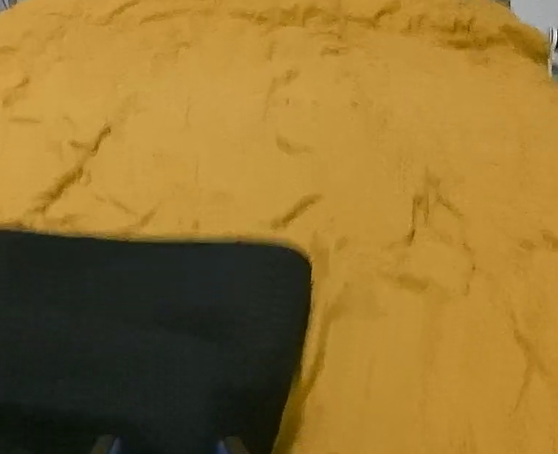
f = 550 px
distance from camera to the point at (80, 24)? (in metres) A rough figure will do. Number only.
1.26
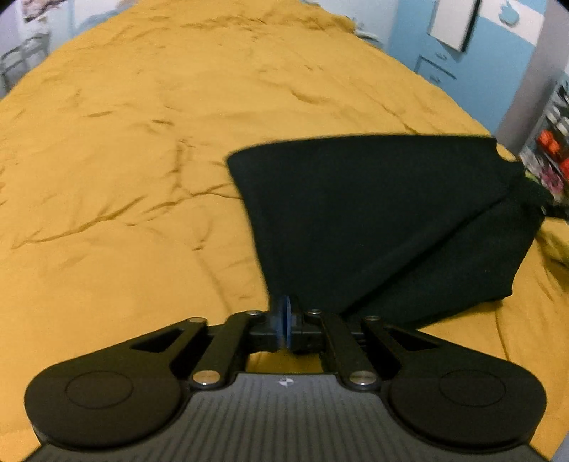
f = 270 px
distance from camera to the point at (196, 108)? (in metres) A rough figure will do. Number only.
0.36
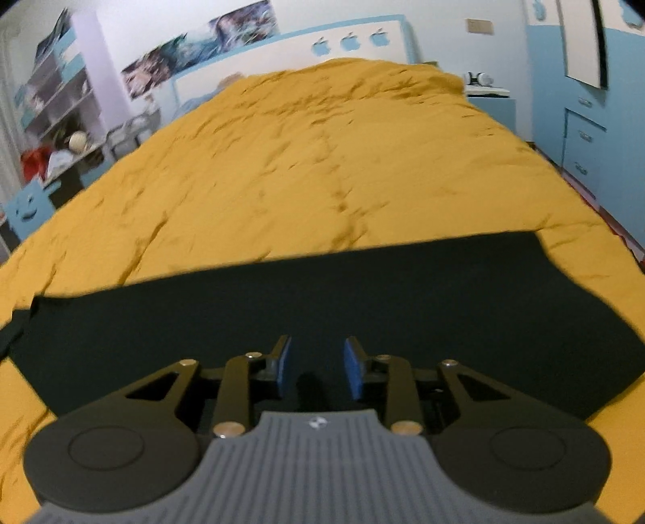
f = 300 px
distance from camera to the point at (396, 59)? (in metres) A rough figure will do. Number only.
1.32
